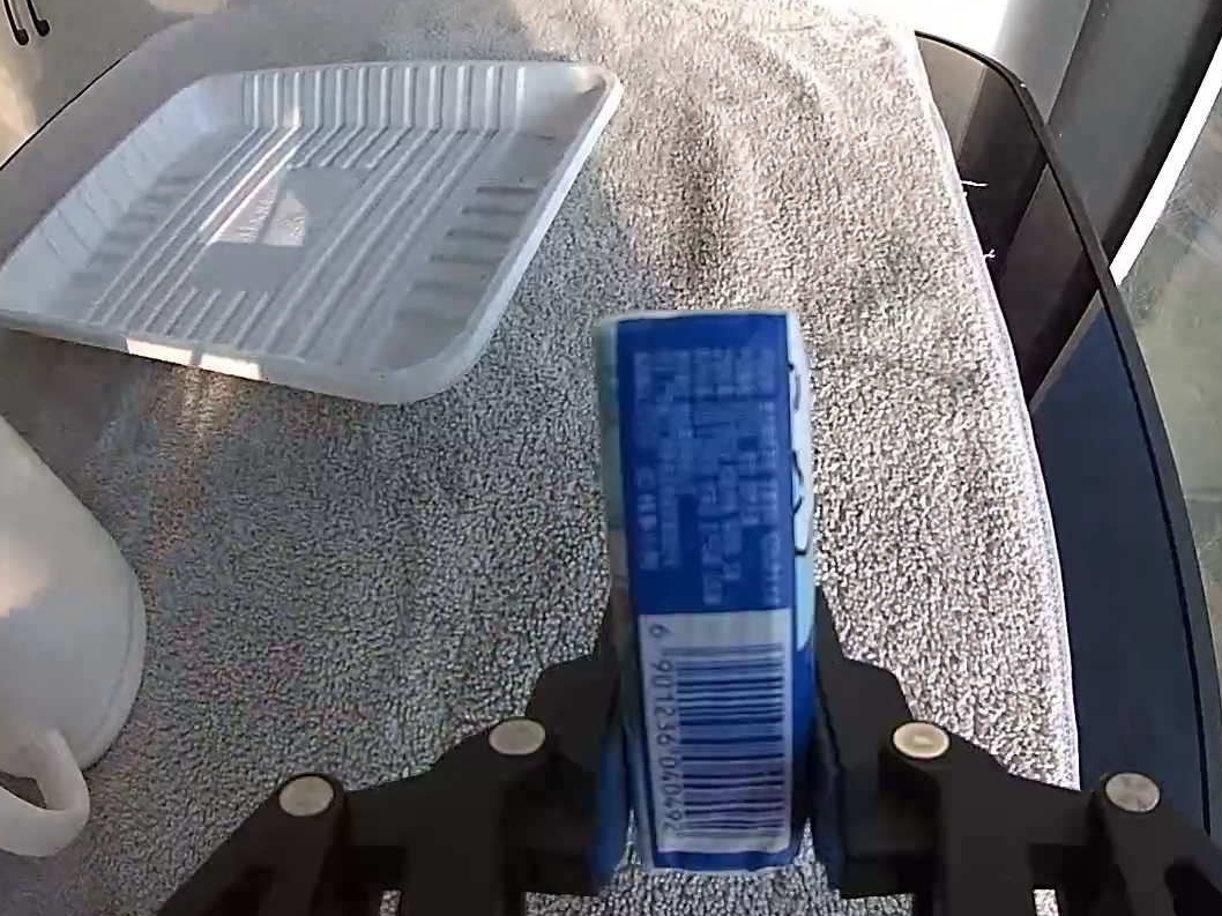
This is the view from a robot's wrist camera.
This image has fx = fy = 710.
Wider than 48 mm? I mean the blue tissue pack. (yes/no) No
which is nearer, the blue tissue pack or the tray blue tissue pack
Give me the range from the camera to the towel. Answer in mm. 291
